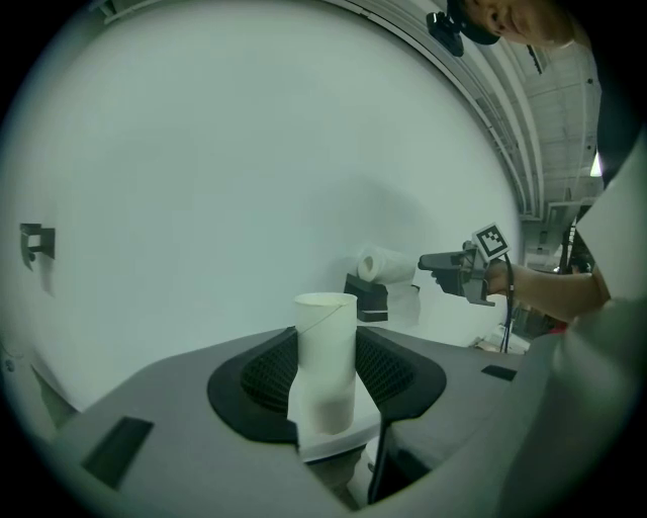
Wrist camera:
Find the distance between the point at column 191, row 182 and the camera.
Looks like 24.2 cm.

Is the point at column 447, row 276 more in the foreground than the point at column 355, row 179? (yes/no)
yes

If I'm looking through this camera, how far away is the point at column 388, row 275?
Maybe 31.9 cm.

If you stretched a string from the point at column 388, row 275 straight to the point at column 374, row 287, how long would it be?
Roughly 4.5 cm.

